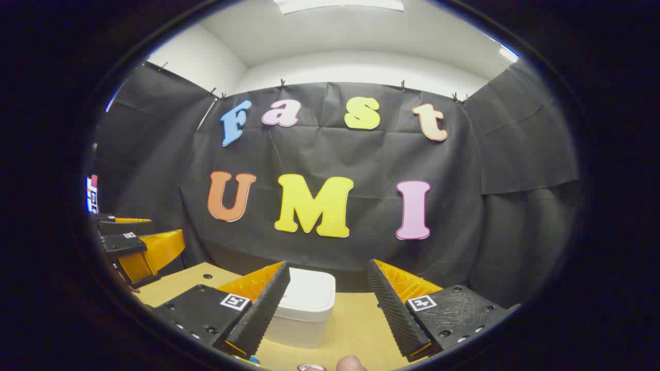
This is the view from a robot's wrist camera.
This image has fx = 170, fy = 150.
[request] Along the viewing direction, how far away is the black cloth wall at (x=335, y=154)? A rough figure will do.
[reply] 78 cm.
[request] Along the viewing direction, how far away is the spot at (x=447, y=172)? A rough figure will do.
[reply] 66 cm.
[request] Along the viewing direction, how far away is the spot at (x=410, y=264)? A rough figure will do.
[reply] 65 cm.
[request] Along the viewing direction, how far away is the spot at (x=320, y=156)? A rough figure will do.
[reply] 78 cm.
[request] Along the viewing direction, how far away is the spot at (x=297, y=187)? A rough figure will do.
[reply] 75 cm.
